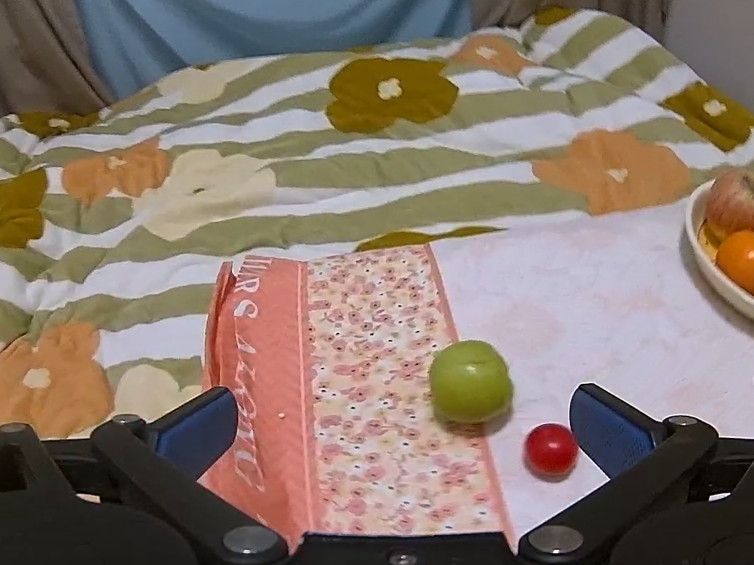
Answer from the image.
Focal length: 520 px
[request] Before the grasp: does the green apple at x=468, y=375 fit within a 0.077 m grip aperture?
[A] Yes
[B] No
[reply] [A]
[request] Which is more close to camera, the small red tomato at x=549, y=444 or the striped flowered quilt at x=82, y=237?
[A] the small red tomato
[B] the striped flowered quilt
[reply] [A]
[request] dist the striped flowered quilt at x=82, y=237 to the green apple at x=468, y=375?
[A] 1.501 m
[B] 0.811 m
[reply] [B]
